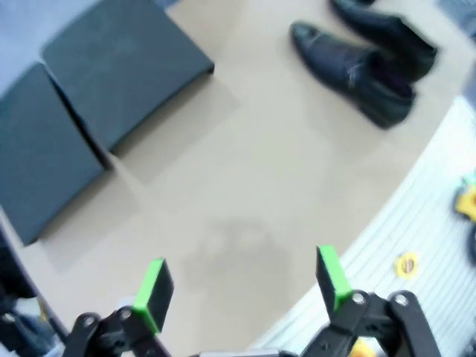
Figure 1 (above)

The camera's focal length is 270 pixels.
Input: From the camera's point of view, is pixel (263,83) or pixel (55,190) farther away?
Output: pixel (263,83)
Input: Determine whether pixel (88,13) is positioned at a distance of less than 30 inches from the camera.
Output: Yes
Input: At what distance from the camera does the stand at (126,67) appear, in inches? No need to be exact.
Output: 15
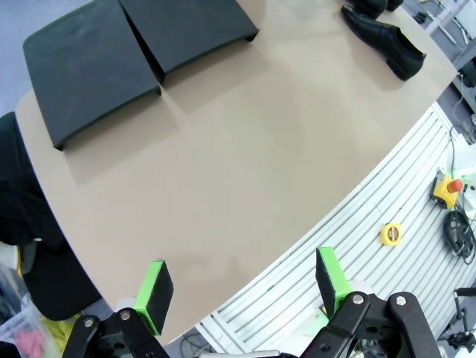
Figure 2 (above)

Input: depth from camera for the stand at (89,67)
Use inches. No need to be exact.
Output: 15
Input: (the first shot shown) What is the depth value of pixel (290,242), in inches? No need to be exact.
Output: 16
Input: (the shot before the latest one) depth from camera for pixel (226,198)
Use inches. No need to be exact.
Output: 17
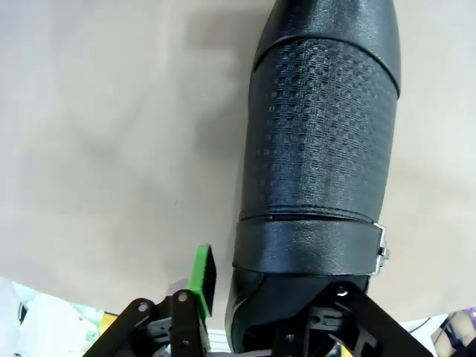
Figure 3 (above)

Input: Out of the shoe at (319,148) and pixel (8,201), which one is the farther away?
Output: pixel (8,201)
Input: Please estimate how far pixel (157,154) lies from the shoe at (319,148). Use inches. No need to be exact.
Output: 4
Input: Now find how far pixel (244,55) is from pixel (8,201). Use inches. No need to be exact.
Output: 9
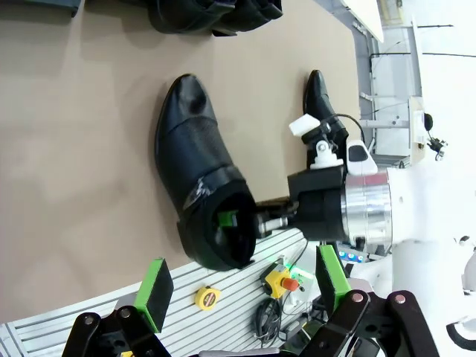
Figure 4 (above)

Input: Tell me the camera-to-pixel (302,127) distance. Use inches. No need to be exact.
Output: 12
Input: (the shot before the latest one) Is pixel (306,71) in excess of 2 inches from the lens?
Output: Yes
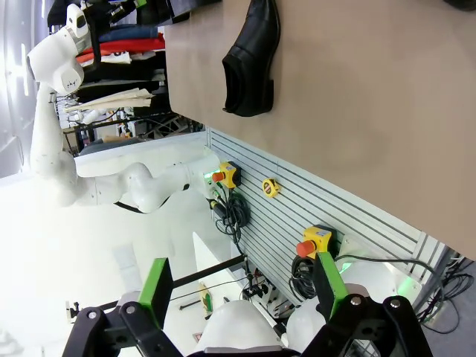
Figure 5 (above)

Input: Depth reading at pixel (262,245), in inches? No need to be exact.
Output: 41
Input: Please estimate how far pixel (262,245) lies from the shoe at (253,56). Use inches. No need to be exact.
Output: 29
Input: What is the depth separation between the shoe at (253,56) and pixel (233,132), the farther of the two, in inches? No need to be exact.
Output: 11
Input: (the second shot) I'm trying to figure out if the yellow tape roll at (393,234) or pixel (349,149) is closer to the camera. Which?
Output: pixel (349,149)
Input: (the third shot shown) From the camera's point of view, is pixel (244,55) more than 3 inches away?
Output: Yes
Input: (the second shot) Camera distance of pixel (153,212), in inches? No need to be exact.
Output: 17
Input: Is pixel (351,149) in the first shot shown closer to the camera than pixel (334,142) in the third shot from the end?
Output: No
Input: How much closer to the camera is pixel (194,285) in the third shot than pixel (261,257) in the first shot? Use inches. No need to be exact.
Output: 12
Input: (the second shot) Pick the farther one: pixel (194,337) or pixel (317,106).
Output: pixel (194,337)
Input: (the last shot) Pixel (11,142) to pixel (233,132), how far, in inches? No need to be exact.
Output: 168
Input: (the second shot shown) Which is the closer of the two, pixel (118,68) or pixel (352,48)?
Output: pixel (118,68)
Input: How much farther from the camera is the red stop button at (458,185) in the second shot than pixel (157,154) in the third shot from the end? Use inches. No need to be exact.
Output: 17
